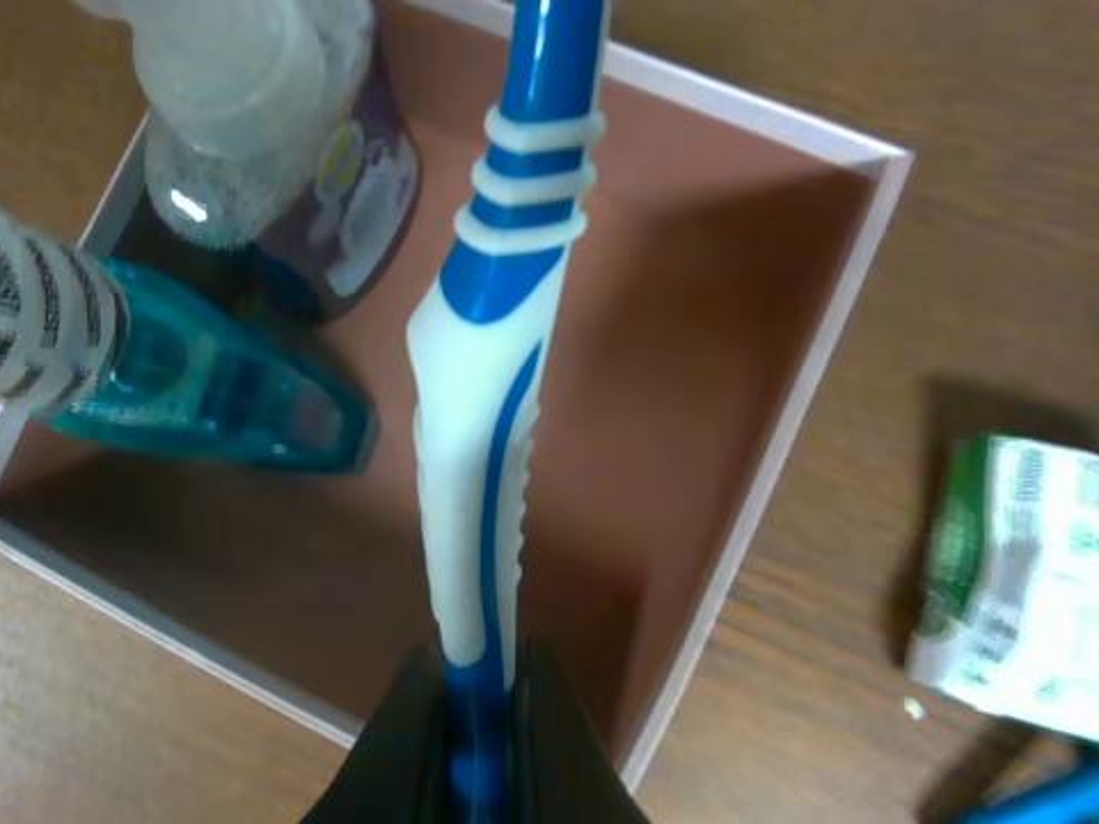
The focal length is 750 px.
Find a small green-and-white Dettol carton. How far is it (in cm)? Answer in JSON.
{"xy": [1056, 580], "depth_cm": 22.3}
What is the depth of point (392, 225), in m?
0.266
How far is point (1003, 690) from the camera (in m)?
0.222
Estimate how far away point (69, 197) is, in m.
0.313
